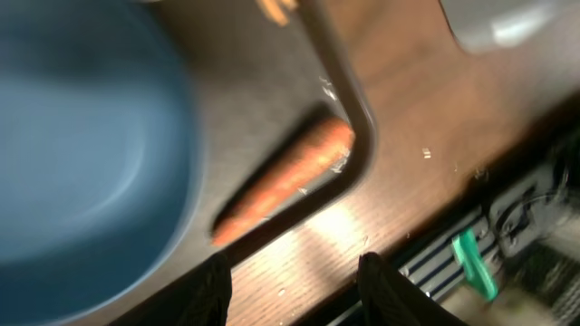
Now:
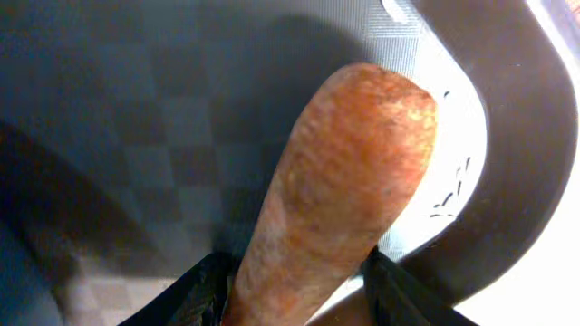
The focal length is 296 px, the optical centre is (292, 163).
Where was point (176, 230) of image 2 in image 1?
[233, 155]
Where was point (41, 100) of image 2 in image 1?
[207, 90]
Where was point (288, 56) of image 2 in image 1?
[296, 99]
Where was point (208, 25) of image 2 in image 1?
[275, 84]
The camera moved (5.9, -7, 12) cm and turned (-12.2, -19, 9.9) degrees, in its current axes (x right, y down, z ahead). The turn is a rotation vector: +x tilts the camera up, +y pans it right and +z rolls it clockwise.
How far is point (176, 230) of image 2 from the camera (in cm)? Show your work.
Same point in image 1: (233, 155)
Lens distortion: small
Corrected for the turn = (233, 155) rotated by (12.2, 19, -9.9) degrees = (326, 93)
Parallax in x = 326 − 176 = 150 px
Pixels from centre = 326 − 292 = 34 px
Depth = (focal length × move right − pixels from centre × move ahead) / parallax = (296 × 5.9 − 34 × 12) / 150 = (1746.4 − 408) / 150 = 1338.4 / 150 = 8.9 cm
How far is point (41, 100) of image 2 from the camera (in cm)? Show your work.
Same point in image 1: (207, 90)
Lens distortion: small
Corrected for the turn = (207, 90) rotated by (12.2, 19, -9.9) degrees = (288, 32)
Parallax in x = 288 − 41 = 247 px
Pixels from centre = 288 − 292 = -4 px
Depth = (focal length × move right − pixels from centre × move ahead) / parallax = (296 × 5.9 − (-4) × 12) / 247 = (1746.4 − (-48)) / 247 = 1794.4 / 247 = 7.3 cm
